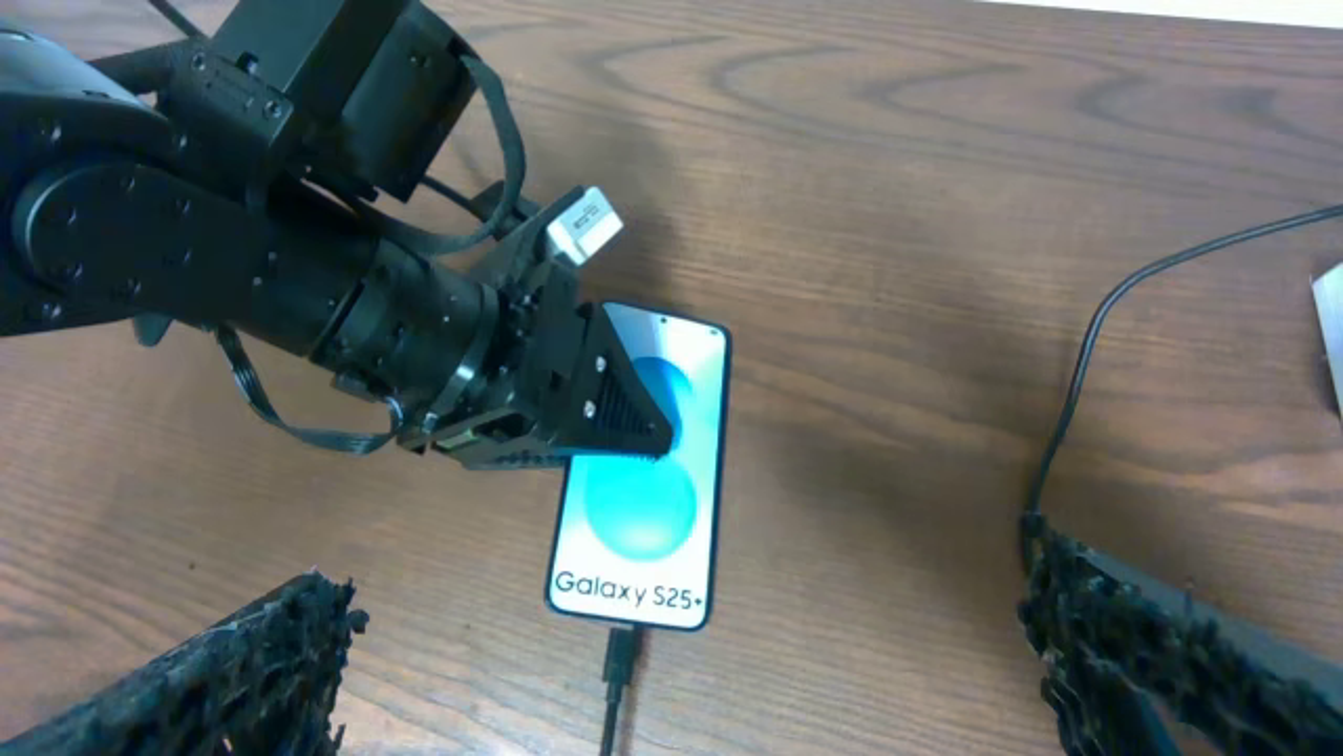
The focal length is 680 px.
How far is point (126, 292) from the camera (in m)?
0.167
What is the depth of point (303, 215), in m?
0.217
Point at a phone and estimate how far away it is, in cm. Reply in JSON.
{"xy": [636, 526], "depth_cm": 32.2}
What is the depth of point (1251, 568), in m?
0.306
